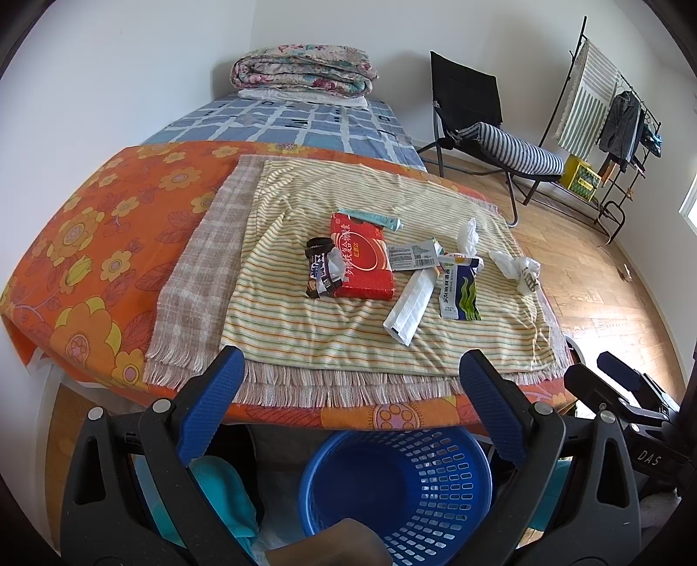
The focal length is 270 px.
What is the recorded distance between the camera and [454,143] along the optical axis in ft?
3.38

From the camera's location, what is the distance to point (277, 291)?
0.32 metres

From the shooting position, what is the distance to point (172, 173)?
483 mm

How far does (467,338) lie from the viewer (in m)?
0.33

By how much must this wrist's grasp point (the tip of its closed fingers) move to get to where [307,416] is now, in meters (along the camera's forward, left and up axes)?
(0.108, 0.042, -0.106)

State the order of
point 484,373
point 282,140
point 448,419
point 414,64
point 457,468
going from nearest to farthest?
point 484,373
point 448,419
point 457,468
point 282,140
point 414,64

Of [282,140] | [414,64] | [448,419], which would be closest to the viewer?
[448,419]

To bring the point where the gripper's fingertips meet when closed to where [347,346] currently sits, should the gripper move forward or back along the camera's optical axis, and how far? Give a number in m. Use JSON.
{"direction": "forward", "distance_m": 0.164}

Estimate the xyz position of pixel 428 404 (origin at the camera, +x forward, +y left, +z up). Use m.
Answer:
(0.271, -0.090, -0.147)

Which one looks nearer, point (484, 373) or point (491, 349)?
point (484, 373)

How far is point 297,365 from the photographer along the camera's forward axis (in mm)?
269

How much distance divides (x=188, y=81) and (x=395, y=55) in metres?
1.29

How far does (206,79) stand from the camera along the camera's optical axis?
36.47 inches

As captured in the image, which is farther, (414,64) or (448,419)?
(414,64)

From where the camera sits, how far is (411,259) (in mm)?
393

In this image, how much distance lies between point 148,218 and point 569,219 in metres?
2.65

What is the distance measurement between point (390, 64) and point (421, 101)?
0.35 metres

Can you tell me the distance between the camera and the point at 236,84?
1.02m

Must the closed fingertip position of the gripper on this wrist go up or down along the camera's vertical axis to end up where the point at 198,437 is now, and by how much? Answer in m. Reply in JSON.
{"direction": "down", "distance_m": 0.019}

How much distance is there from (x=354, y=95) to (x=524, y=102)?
1372 mm

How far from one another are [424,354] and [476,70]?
199.8 centimetres

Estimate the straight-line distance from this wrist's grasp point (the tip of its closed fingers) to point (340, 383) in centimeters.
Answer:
15.9

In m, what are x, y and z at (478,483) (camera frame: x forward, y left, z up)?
(0.253, -0.177, -0.288)

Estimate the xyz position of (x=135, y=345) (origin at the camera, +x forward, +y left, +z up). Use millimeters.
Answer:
(237, 256, -85)

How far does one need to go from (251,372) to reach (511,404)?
250mm

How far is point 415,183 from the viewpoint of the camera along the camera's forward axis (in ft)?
1.98

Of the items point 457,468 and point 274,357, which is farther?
point 457,468
